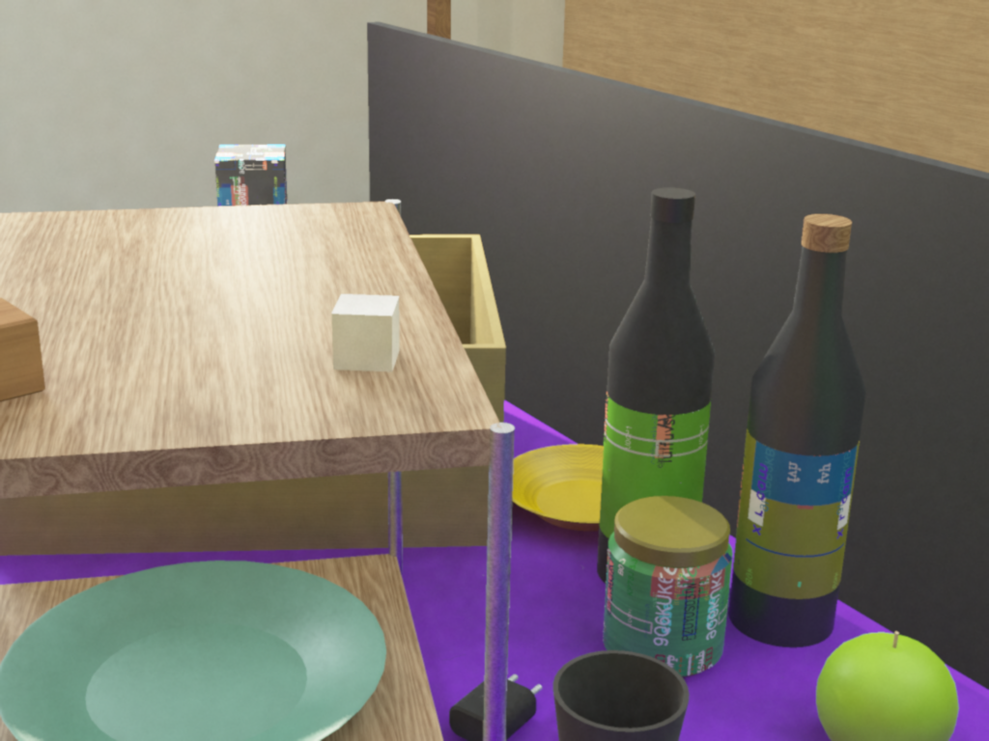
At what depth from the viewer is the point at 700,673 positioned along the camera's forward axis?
91.0cm

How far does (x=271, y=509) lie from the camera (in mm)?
1040

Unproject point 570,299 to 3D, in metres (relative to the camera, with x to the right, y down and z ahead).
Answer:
(0.096, -0.089, 1.682)

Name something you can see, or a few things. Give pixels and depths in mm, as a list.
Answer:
- jar [668,582]: 869 mm

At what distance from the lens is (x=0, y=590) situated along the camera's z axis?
959mm

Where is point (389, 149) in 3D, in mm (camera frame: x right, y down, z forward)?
(-156, -330, 1989)

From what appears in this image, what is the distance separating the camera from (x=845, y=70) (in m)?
4.336

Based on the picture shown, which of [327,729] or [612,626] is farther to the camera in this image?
[612,626]

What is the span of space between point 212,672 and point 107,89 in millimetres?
3602

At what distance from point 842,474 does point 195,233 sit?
453mm

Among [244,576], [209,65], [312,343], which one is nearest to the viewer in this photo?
[312,343]

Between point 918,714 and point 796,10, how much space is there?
397.9cm

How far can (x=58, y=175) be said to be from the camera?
412.9 centimetres

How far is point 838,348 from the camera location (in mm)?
876

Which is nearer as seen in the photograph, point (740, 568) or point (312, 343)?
point (312, 343)

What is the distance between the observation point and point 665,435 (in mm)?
949

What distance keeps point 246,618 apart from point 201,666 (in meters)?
0.058

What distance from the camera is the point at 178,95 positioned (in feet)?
14.132
